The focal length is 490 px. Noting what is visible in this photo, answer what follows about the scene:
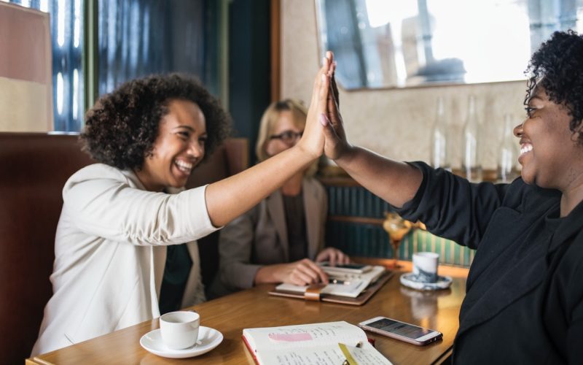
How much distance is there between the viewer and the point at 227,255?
2.09m

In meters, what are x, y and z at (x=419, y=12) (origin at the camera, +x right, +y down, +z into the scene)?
(0.68, -0.90, 2.61)

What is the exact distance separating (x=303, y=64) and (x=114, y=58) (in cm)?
118

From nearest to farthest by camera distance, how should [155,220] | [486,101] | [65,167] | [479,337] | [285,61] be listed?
[479,337] → [155,220] → [65,167] → [486,101] → [285,61]

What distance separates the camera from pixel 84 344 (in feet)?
3.75

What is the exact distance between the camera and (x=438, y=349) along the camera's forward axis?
1173 mm

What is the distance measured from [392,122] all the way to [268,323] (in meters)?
1.79

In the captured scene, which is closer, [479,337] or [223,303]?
[479,337]

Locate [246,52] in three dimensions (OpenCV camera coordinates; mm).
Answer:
(-282, -813, 3086)

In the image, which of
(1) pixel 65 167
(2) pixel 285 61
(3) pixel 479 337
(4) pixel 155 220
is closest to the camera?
(3) pixel 479 337

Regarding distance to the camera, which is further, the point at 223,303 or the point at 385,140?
the point at 385,140

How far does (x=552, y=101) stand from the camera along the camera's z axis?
1.11 m

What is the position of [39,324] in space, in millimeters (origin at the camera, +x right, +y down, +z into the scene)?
(-816, 459, 1591)

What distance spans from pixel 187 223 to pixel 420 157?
1.75 m

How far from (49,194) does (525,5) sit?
2243mm

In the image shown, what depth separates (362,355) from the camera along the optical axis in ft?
3.47

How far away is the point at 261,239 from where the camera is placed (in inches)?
88.8

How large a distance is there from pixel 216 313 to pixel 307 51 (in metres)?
2.09

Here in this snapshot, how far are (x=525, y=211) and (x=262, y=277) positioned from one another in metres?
0.95

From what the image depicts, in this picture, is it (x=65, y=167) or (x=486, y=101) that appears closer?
(x=65, y=167)

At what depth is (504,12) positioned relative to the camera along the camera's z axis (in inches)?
95.0

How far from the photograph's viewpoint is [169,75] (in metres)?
1.90

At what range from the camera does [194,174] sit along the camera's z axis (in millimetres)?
2332
